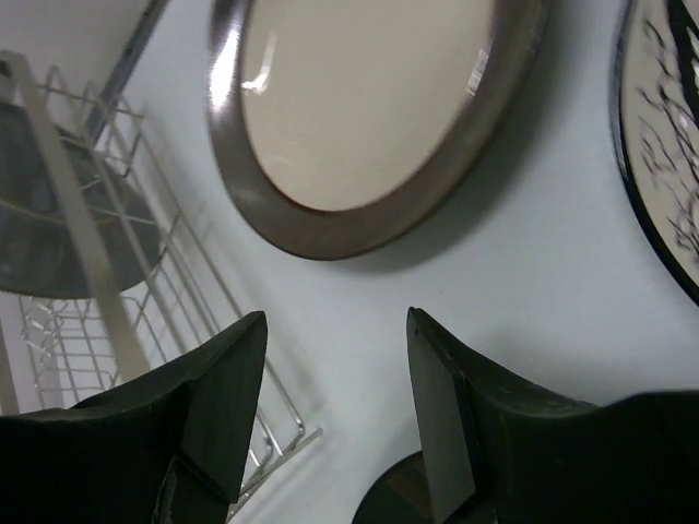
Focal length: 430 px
Input: Estimate the distance between the camera and the point at column 439, row 243. Reply in plain English.
Output: It's about 20.2 centimeters away.
Input: How far is the point at column 371, row 497 to the point at column 512, row 342? Reply in plain English.
Output: I get 10.6 centimeters.
Input: What distance separates the point at column 469, row 448 from the point at column 378, row 110? Reply in plain English.
Output: Close to 18.8 centimeters.
Input: Give the depth of the point at column 512, row 342 relative to the camera. Reply in plain English.
Output: The point at column 512, row 342 sits about 18.0 centimeters away.
